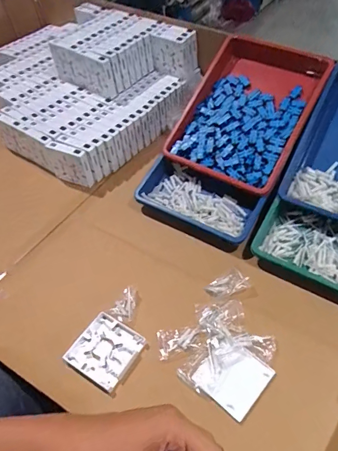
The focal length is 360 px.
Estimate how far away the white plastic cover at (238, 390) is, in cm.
50.7
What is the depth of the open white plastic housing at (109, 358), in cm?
52.8
